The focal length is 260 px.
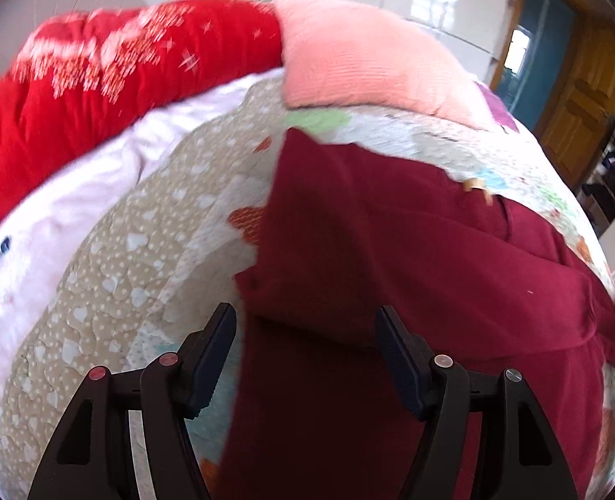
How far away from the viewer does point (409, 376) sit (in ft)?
0.24

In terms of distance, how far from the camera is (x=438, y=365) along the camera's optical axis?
7.2 centimetres

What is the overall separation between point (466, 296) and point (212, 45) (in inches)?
18.29

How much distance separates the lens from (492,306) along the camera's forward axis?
152mm

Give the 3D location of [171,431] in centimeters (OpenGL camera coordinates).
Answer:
(-3.3, -4.4, -4.6)

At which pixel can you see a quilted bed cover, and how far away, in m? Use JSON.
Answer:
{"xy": [138, 266], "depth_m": 0.157}

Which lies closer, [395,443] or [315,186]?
[395,443]

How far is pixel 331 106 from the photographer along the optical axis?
0.33 meters

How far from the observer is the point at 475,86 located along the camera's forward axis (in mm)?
348

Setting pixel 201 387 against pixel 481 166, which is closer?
pixel 201 387

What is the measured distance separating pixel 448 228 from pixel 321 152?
0.12 meters

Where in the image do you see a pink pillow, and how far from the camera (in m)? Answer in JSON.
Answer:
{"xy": [350, 63], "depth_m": 0.290}

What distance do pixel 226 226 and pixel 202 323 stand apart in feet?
0.26

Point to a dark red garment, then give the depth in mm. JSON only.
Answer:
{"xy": [393, 245], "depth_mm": 175}

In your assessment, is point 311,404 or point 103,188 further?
point 103,188

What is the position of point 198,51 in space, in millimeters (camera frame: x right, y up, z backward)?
(-163, 300, -287)

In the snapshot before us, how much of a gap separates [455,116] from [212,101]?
0.42 meters

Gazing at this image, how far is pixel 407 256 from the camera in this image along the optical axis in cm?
17.1

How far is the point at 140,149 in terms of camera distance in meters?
0.25

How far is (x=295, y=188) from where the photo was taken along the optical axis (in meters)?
0.17

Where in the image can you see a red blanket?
(96, 88)
